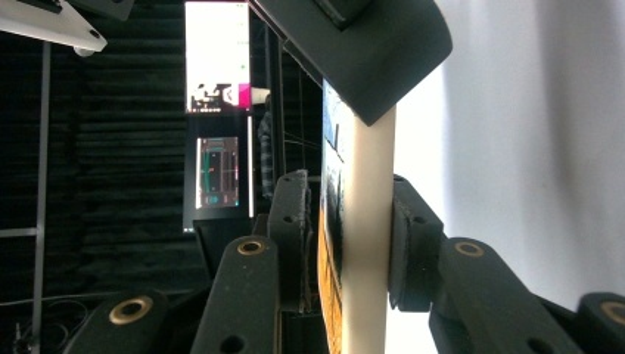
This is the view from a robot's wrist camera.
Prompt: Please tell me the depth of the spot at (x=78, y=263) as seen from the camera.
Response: It's roughly 2.219 m from the lens.

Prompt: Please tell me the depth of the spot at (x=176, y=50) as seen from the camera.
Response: It's roughly 2.421 m from the lens.

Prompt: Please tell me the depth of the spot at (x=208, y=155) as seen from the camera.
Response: It's roughly 1.870 m from the lens.

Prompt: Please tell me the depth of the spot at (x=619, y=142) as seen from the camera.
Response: It's roughly 0.113 m from the lens.

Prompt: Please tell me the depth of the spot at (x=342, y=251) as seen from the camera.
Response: It's roughly 0.087 m from the lens.

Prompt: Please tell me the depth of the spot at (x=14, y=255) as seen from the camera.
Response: It's roughly 2.193 m from the lens.

